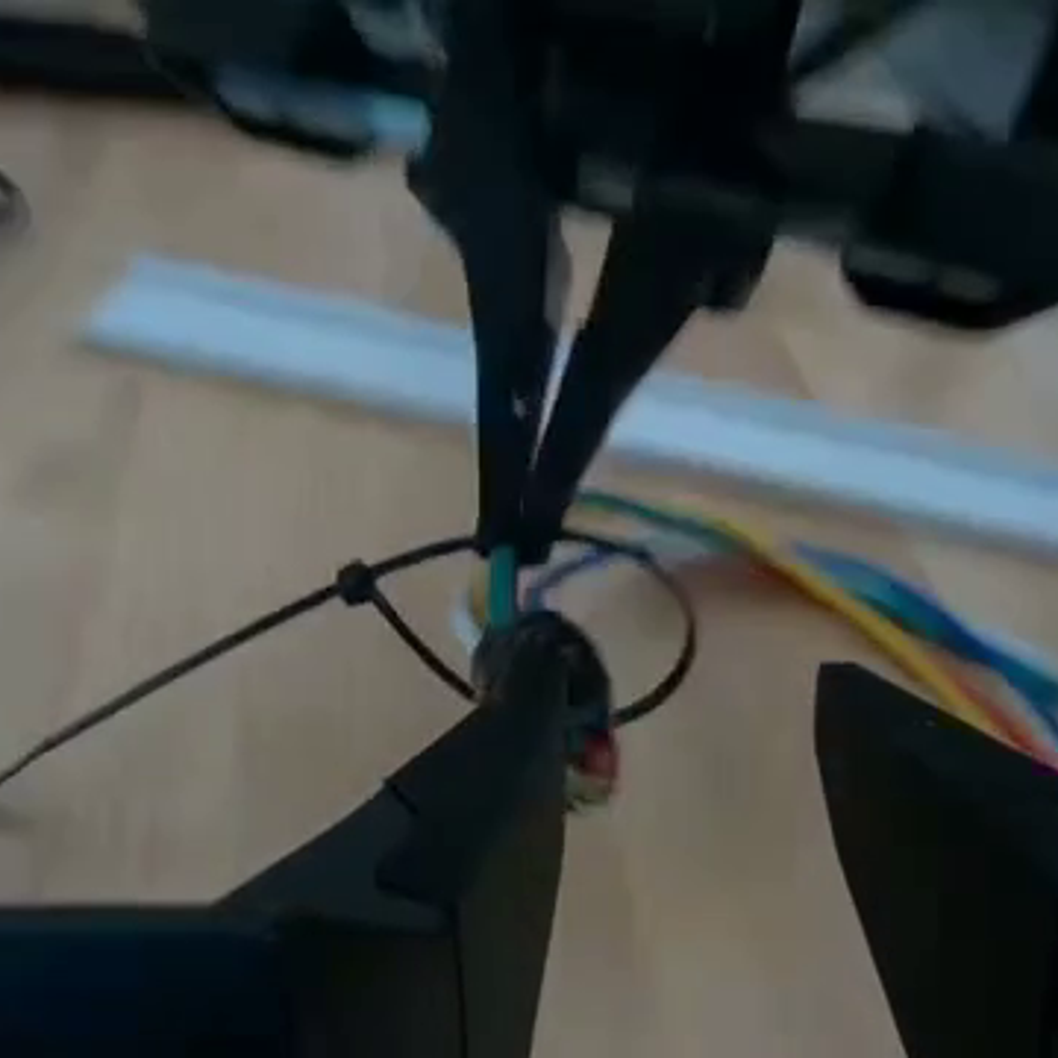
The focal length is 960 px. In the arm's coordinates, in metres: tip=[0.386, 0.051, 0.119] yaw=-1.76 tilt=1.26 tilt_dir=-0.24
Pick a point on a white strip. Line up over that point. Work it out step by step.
White strip: at (192, 318)
Where the gripper would land: below the picture
Error right in the picture: about -0.157 m
Error up in the picture: about 0.255 m
Picture right, in the arm's axes = (cos(yaw), sin(yaw)) = (cos(-1.76), sin(-1.76)) = (-0.188, -0.982)
Picture up, in the arm's axes = (-sin(yaw), cos(yaw)) = (0.982, -0.188)
Move = error right * picture right + error up * picture up = -0.157 * (-0.188, -0.982) + 0.255 * (0.982, -0.188) = (0.280, 0.106) m
Target = tip + move = (0.386, 0.051) + (0.280, 0.106) = (0.666, 0.157) m
Length of the move = sqrt(0.280^2 + 0.106^2) = 0.299 m
Lined up already (within 0.02 m)? 0.299 >= 0.02, so no
